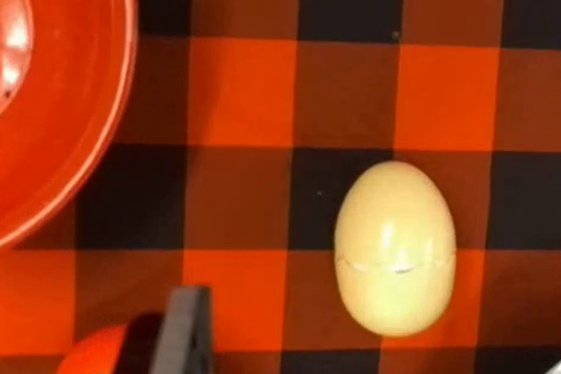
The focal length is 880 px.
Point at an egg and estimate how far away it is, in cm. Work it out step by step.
Position in the image: (393, 220)
Edge pixels: (395, 162), (395, 335)
Size in pixels = 335 - 162 = 173 px
True size ~ 6.2 cm
Depth = focal length * true size / size in pixels = 880 * 6.2 / 173 = 31.5 cm
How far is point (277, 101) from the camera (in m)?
0.333
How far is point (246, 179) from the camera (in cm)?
33.6
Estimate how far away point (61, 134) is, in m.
0.298
